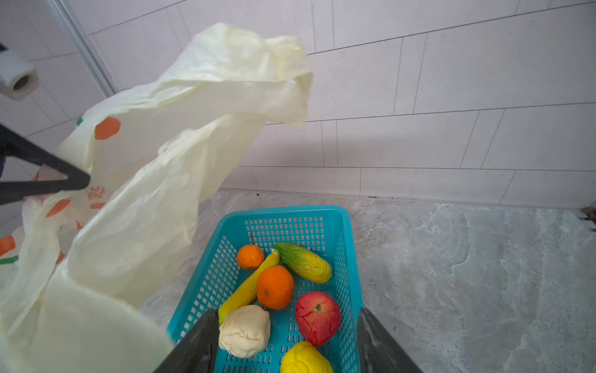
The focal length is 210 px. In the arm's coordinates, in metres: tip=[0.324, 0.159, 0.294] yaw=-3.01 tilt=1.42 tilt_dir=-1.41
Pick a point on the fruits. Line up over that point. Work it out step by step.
Fruits: at (275, 287)
Where the gripper would land: below the picture
Gap right in the picture ≈ -0.063 m
Gap up in the picture ≈ 0.158 m
Picture right, in the arm's axes = (cos(yaw), sin(yaw)) = (cos(-3.01), sin(-3.01)) = (-0.991, -0.131)
Picture up, in the arm's axes = (-sin(yaw), cos(yaw)) = (0.131, -0.991)
Move = gap right · picture right + gap up · picture up = -0.063 · (-0.991, -0.131) + 0.158 · (0.131, -0.991) = (0.083, -0.148) m
Goal = tip + move = (0.324, 0.159) + (0.083, -0.148) = (0.407, 0.011) m
Length of the move = √(0.083² + (-0.148)²) = 0.170 m
Already lined up (within 0.02 m)? 0.170 ≥ 0.02, so no
